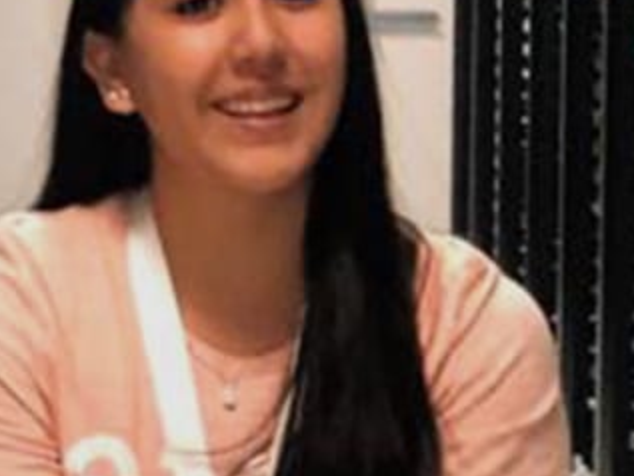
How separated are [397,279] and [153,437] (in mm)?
199

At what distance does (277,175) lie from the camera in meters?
2.41

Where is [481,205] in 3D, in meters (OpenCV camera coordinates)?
(0.46, -0.09, 10.51)

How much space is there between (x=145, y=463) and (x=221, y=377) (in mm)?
78

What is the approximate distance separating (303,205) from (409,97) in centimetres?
1088

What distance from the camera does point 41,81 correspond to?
13203 millimetres

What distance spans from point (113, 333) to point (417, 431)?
0.21 meters

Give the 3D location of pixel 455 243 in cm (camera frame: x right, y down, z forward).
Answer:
(10, 0, 262)

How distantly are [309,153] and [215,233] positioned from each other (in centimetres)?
9

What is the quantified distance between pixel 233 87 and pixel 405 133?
11003 millimetres

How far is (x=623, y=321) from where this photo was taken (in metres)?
7.04

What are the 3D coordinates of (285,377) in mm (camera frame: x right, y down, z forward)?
(-21, 93, 2441)

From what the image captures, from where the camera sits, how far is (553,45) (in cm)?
827

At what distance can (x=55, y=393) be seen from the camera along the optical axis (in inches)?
95.1

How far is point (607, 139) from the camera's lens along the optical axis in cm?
700

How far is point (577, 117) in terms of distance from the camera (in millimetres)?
7759

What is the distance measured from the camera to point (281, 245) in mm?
2465

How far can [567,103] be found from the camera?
774 centimetres
